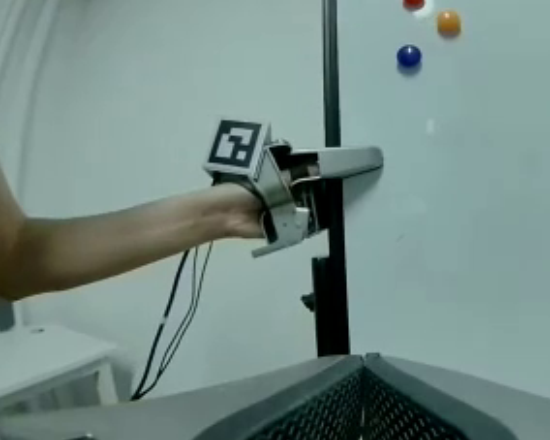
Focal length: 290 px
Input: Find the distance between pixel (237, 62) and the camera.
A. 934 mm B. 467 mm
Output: A
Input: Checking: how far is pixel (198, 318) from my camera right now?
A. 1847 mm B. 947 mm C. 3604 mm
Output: B
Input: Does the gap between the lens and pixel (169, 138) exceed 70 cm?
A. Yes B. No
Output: A
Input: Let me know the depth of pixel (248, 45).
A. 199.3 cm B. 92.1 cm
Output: B
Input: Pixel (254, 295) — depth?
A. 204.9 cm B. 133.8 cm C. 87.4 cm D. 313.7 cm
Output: C
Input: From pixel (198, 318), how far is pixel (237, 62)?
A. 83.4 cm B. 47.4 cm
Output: A
